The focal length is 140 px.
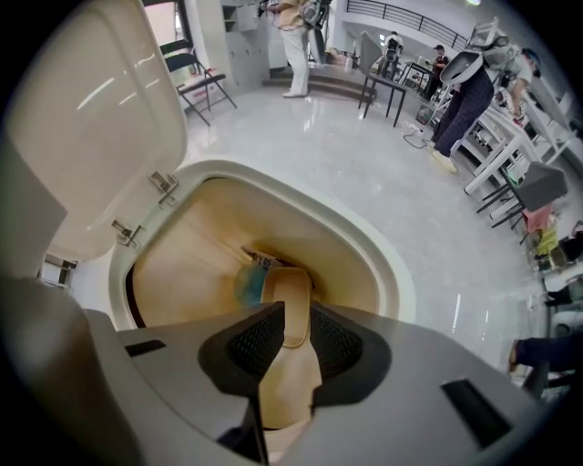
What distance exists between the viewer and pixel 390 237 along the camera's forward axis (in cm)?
50.5

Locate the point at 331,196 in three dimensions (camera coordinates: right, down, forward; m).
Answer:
(0.157, -0.175, 0.584)

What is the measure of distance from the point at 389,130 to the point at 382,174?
0.750 metres

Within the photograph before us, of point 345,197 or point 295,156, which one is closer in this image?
point 345,197

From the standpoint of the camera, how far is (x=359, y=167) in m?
0.675

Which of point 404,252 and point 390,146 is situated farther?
point 390,146

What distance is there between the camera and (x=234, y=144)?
2.559 feet

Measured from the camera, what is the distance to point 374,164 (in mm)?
692

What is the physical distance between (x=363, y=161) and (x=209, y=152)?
3.208ft

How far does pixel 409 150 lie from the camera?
2.626 ft

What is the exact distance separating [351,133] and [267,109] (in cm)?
82.8

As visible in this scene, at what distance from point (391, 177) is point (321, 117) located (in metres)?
0.784

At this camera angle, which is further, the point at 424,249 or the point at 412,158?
the point at 412,158

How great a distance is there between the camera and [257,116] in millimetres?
954

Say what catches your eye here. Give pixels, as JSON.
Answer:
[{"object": "tan container", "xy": [288, 314]}, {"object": "folding chair", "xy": [179, 61]}]

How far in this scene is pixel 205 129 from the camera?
91.4cm

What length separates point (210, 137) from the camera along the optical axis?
2.771 feet

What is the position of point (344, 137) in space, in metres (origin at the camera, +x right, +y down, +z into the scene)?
(0.339, -0.674, 0.803)
